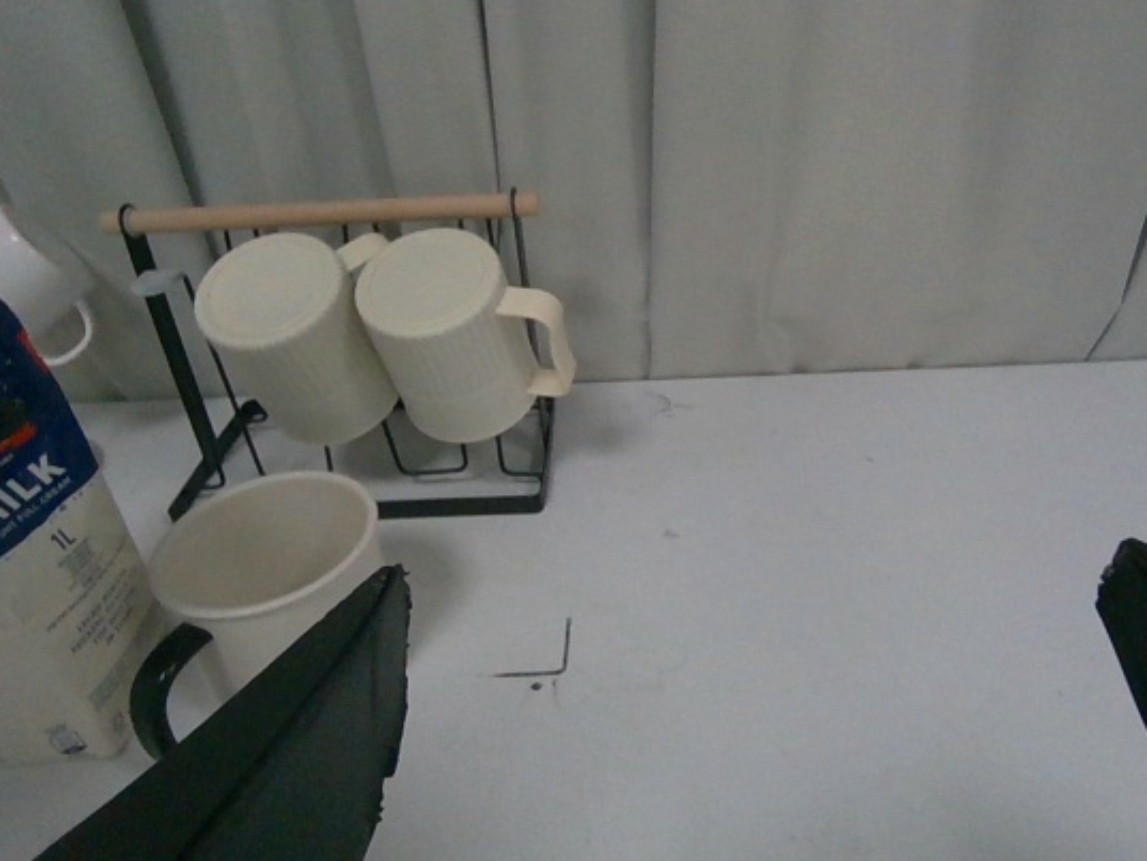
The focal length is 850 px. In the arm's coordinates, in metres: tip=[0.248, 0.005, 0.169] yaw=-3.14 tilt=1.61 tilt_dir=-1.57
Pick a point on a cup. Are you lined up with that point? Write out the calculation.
Cup: at (441, 306)
Going straight down, the gripper lands: below the picture
Error right in the picture ≈ -0.117 m
Error up in the picture ≈ 0.310 m
Picture right, in the arm's axes = (cos(yaw), sin(yaw)) = (cos(-3.14), sin(-3.14)) = (-1.000, -0.002)
Picture up, in the arm's axes = (-sin(yaw), cos(yaw)) = (0.002, -1.000)
Move = error right * picture right + error up * picture up = -0.117 * (-1.000, -0.002) + 0.310 * (0.002, -1.000) = (0.118, -0.310) m
Goal = tip + move = (0.248, 0.005) + (0.118, -0.310) = (0.366, -0.305) m
Distance to move = sqrt(0.118^2 + (-0.310)^2) = 0.332 m
Lined up (within 0.02 m)? 0.332 >= 0.02, so no
